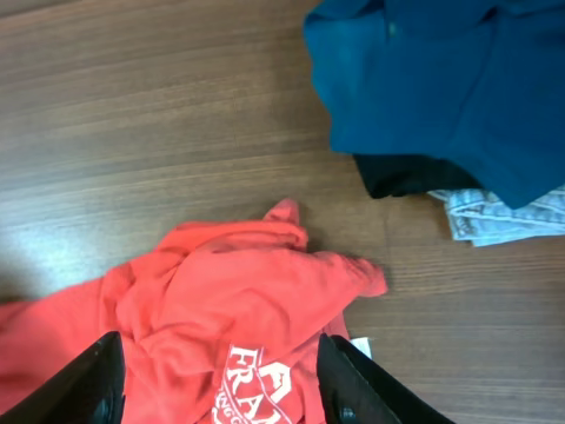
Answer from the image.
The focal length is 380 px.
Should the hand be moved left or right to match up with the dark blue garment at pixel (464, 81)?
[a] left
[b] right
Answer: b
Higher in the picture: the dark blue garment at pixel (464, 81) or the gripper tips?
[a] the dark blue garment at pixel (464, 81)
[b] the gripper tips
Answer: a
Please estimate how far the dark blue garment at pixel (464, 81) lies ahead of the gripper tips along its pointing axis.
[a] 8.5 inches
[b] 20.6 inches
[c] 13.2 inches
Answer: a
